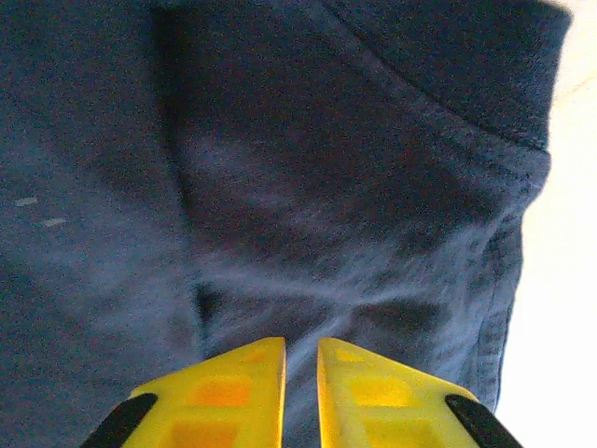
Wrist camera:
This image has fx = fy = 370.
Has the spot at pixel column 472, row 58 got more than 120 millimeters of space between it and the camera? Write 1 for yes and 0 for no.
0

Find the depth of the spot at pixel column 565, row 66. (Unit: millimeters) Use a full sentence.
The camera is separated from the spot at pixel column 565, row 66 by 78 millimeters.

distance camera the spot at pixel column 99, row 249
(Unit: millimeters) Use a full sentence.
The depth of the spot at pixel column 99, row 249 is 111 millimeters.

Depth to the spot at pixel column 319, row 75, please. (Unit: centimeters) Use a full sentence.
Relative to the camera, the spot at pixel column 319, row 75 sits at a depth of 8.1 centimeters.

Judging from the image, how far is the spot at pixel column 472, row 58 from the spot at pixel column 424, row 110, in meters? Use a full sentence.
In the real scene, the spot at pixel column 472, row 58 and the spot at pixel column 424, row 110 are separated by 0.014 meters, point to point.

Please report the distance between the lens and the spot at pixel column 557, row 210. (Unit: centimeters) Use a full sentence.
The spot at pixel column 557, row 210 is at a depth of 9.2 centimeters.

